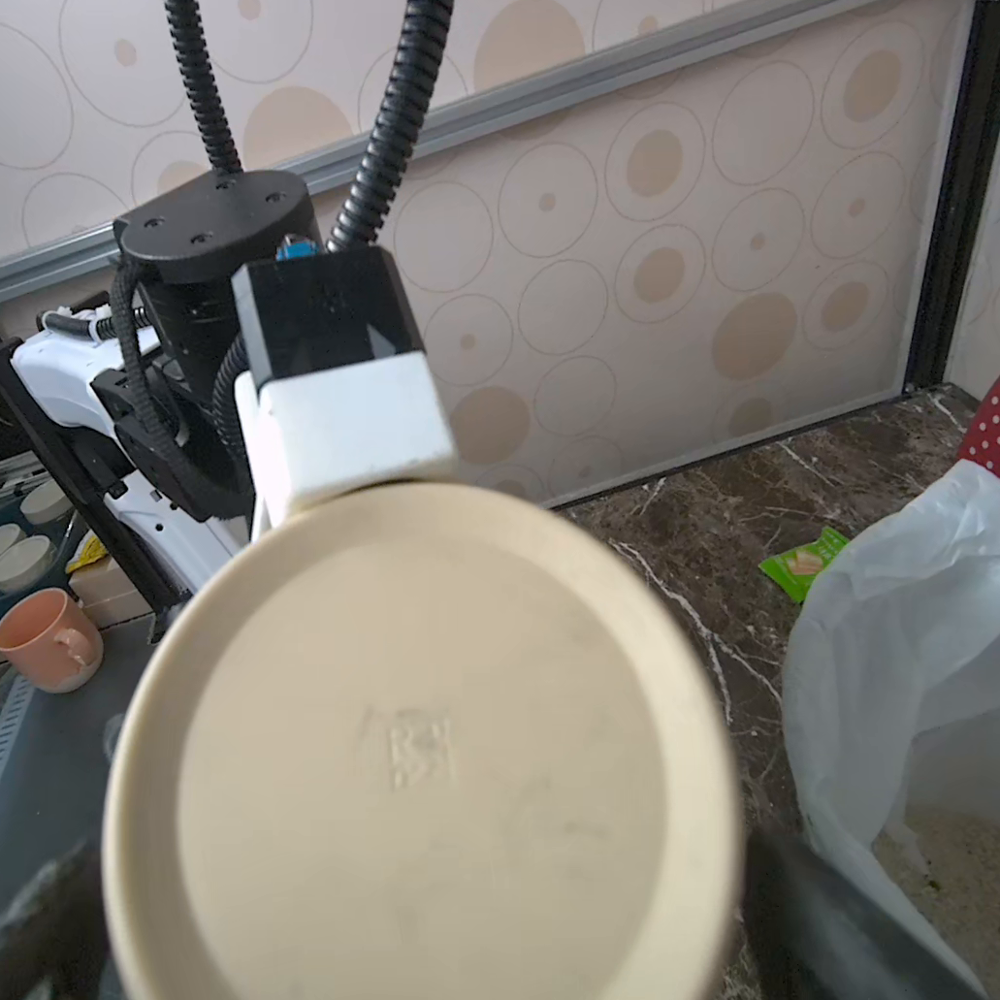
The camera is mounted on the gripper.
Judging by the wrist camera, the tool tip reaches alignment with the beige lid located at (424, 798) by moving up.
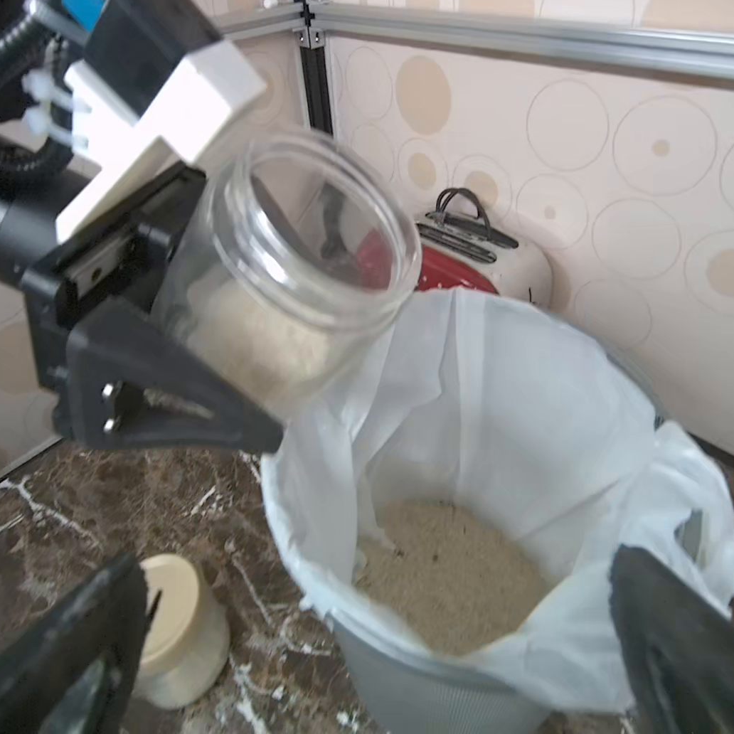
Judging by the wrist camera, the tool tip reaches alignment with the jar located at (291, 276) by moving up.
